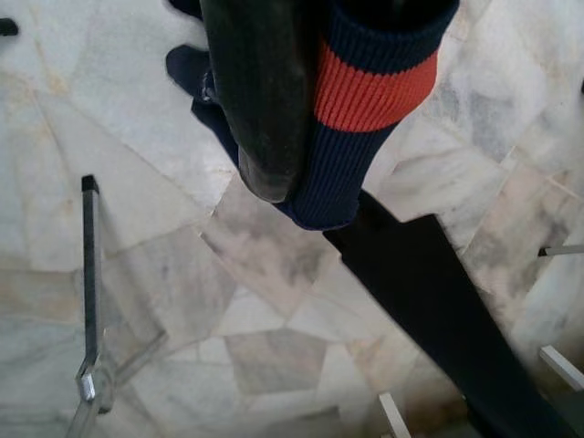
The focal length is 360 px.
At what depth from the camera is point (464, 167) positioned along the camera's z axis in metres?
0.82

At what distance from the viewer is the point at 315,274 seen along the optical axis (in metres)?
0.88

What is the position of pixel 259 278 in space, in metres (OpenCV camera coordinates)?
(-0.076, 0.125, 0.854)

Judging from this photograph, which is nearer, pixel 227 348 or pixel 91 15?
pixel 91 15

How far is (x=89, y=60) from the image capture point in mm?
593

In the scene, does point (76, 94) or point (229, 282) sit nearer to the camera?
point (76, 94)

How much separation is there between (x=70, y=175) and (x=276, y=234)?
416mm

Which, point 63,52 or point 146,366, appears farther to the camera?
point 146,366

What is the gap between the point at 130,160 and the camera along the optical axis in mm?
676

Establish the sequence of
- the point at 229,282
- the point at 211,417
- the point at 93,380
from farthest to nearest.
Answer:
the point at 211,417, the point at 229,282, the point at 93,380

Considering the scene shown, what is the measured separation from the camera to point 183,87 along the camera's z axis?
0.54 metres

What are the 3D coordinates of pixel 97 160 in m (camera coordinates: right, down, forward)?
(-0.357, -0.120, 0.664)

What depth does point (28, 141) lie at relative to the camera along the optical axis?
24.65 inches

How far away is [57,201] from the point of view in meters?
0.68

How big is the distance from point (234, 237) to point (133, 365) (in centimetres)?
42.7

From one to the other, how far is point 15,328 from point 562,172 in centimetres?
133.7

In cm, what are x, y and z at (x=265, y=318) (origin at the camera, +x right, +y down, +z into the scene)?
(-6.7, 23.2, 91.2)

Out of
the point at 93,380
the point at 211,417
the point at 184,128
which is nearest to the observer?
the point at 93,380

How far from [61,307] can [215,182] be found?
1.477 feet

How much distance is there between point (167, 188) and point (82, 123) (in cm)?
18.1

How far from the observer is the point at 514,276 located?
40.07 inches

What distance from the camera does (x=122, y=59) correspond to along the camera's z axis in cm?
60.2

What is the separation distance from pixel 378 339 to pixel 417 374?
23.4 centimetres
